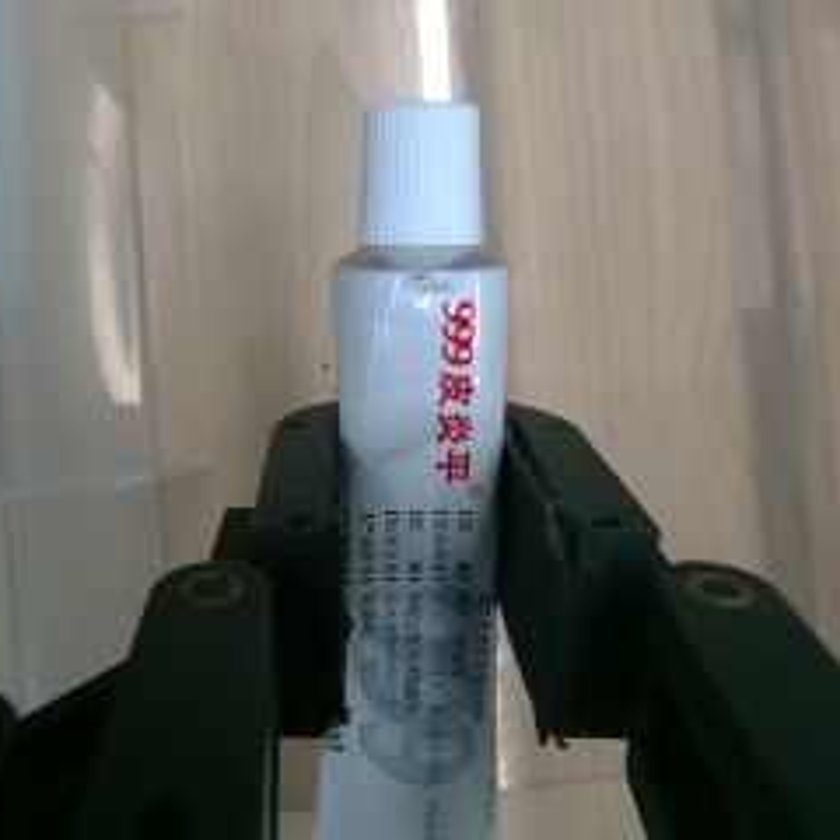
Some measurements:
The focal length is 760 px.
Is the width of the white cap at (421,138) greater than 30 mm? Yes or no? no
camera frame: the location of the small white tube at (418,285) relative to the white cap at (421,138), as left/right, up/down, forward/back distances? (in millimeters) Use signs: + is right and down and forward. -1, 17, -2
